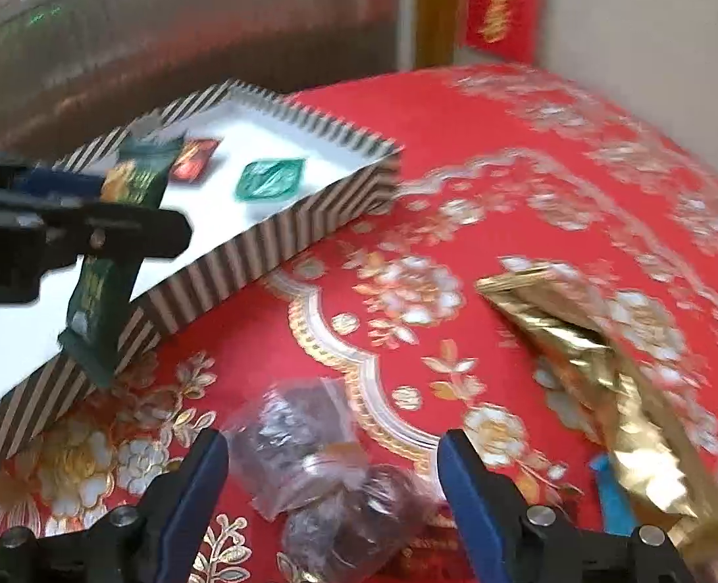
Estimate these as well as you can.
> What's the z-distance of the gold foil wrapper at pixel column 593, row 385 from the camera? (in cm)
It's roughly 14.7 centimeters from the lens.
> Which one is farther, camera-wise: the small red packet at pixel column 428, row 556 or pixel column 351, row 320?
Pixel column 351, row 320, it's more distant.
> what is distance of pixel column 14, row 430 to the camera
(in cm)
Looks like 13.6 centimeters.
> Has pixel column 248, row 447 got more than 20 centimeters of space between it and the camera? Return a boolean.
False
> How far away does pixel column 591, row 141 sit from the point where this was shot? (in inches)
Around 14.5 inches.
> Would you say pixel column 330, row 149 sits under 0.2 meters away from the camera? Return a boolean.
False
